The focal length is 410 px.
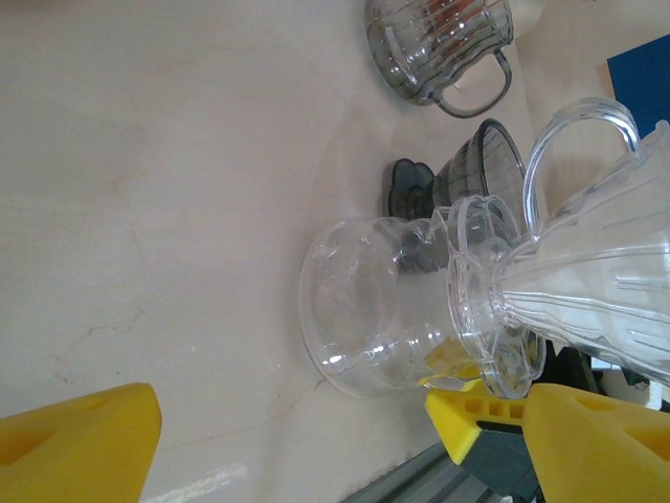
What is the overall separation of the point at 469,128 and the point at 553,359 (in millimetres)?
313

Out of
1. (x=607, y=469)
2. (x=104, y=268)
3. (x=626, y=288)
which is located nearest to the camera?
(x=607, y=469)

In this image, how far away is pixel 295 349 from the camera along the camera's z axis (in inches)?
8.81

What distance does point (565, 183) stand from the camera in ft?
2.42

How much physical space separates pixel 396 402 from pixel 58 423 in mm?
242

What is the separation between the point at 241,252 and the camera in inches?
8.20

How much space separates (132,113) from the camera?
17.7 centimetres

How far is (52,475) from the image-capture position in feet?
0.20

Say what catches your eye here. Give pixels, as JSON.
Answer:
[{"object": "clear dripper", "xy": [586, 272]}]

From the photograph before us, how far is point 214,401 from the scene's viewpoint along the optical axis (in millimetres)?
182

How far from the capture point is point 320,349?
23.7 centimetres

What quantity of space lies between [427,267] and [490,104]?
24.0cm

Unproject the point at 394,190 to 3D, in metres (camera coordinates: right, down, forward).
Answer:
(0.044, -0.045, 0.307)

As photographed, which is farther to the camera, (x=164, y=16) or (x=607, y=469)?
(x=164, y=16)

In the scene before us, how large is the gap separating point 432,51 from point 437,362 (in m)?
0.24

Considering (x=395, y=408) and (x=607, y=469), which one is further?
(x=395, y=408)

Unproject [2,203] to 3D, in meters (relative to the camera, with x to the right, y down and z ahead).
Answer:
(-0.112, -0.016, 0.137)

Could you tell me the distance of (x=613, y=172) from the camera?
0.14m
